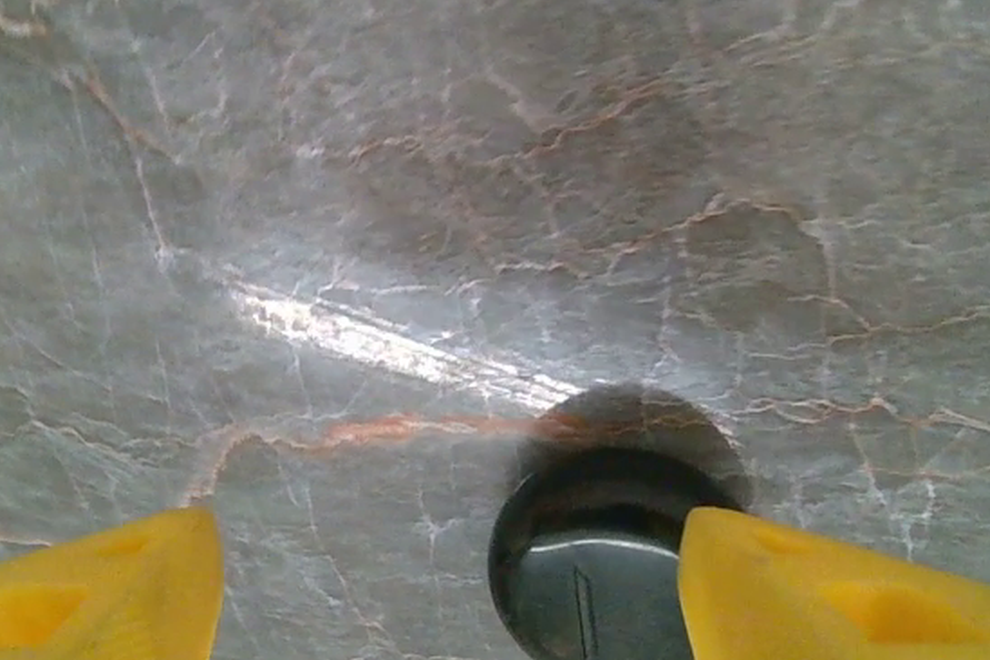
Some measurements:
Prompt: Is the round glossy black charging case at <593, 579> within a radius of 2 cm around the gripper fingertips? (yes/no)
Response: no

